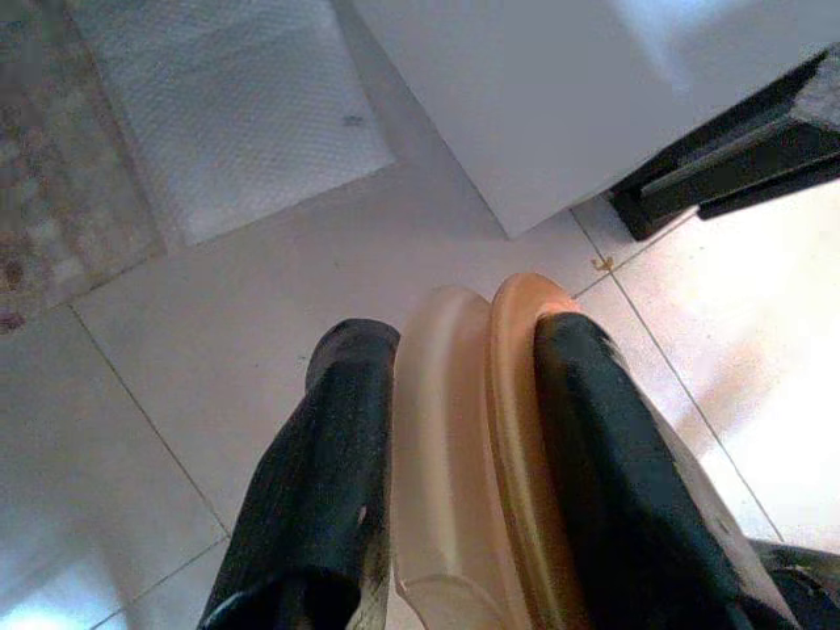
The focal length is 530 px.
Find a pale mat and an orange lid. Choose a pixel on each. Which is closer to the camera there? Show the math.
Pale mat: pixel (223, 105), depth ≈ 65.0 cm
Orange lid: pixel (519, 432), depth ≈ 7.2 cm
Comparison: 7.2 < 65.0
Answer: orange lid
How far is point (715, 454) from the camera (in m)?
0.73
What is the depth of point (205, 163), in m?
0.65
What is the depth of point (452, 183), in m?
0.69
